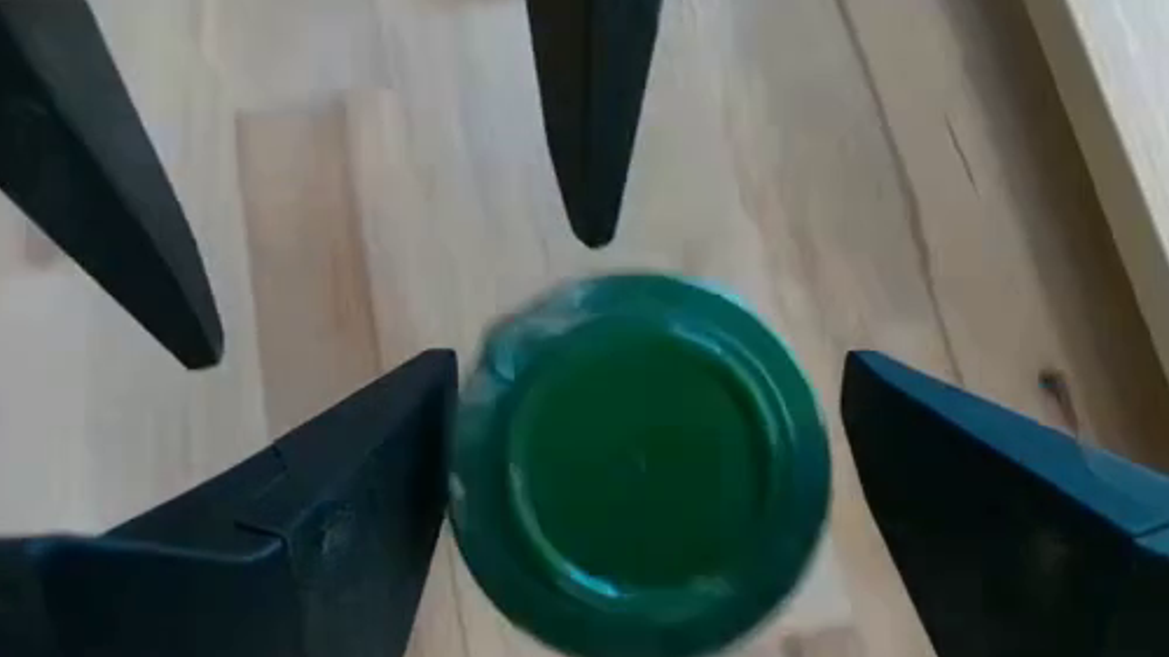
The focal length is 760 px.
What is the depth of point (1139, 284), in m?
0.170
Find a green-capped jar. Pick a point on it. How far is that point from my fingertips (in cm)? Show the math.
Where the fingertips would meet: pixel (658, 378), depth ≈ 10.9 cm
Green-capped jar: pixel (639, 464), depth ≈ 8.6 cm
Forward = object depth − fingertip depth = 8.6 − 10.9 = -2.3 cm
Right of the fingertips ≈ -0.4 cm
Down from the fingertips ≈ 0.6 cm
Straight-line distance = √(forward² + right² + down²) = √((-2.3)² + (-0.4)² + 0.6²) = 2.4 cm
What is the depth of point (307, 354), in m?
0.190
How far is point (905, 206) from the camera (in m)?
0.209
